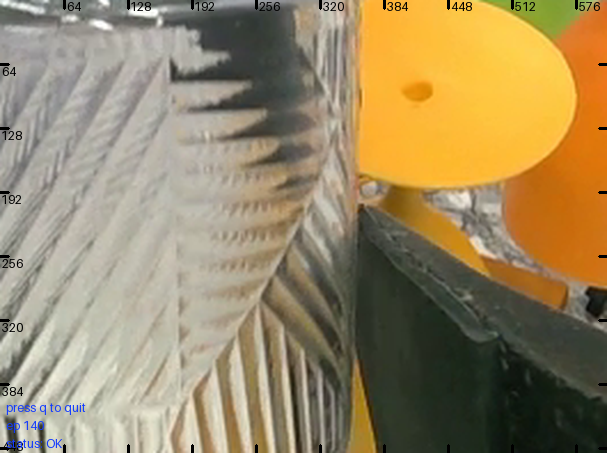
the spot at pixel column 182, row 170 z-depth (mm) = 93
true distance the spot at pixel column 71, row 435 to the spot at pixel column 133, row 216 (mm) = 25
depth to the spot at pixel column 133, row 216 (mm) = 92
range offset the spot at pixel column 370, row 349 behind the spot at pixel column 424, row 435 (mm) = 24
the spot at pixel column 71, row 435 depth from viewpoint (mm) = 97
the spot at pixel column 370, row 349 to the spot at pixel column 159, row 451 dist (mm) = 44
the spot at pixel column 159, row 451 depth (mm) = 101
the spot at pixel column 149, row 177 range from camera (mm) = 92
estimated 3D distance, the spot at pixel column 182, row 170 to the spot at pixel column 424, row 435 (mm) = 44
